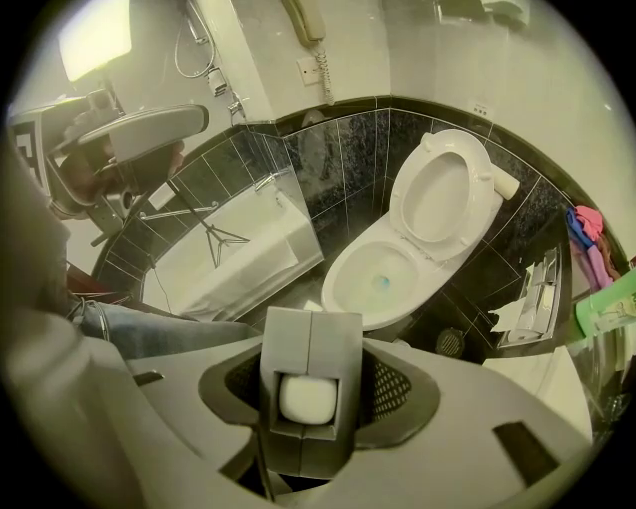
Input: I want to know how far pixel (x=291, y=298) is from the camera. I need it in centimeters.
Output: 103.3
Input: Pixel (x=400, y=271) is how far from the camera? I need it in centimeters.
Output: 68.4
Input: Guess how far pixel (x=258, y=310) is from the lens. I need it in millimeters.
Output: 1013
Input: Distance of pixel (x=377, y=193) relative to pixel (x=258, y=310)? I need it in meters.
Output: 1.158
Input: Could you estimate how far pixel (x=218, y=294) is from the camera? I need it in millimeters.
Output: 751
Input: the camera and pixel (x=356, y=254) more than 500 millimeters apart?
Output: Yes
